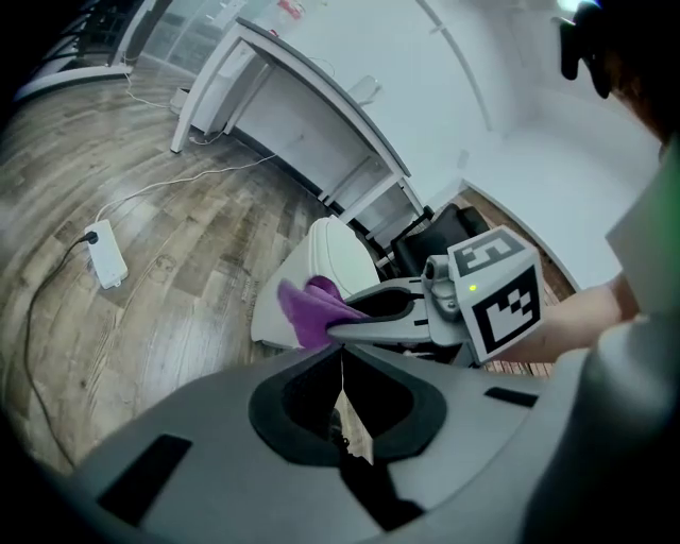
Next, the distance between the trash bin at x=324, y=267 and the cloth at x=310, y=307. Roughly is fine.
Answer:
135 millimetres
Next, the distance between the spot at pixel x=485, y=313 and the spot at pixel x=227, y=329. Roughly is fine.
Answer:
589 millimetres
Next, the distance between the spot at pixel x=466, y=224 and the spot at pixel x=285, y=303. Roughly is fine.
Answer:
1500 millimetres
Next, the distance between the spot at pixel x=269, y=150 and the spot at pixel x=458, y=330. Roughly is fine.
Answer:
1748 millimetres
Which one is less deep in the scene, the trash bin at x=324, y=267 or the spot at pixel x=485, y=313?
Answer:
the spot at pixel x=485, y=313
